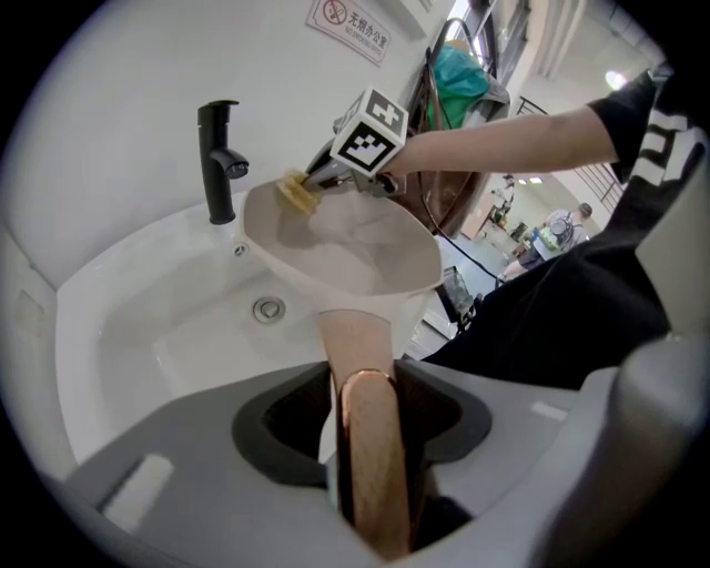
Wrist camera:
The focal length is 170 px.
From where this photo was taken, how far away is the black faucet seen at (x=220, y=160), in cm?

13.6 cm

The surface at (x=418, y=203) vs the scrubber seen at (x=297, y=191): is the first one nearer the camera?

No

Which one is closer to the lens, the surface at (x=234, y=328) or the surface at (x=435, y=199), in this image?

The surface at (x=234, y=328)

Guess how far the surface at (x=316, y=354) is from the lens. (in cm)

28.3 cm

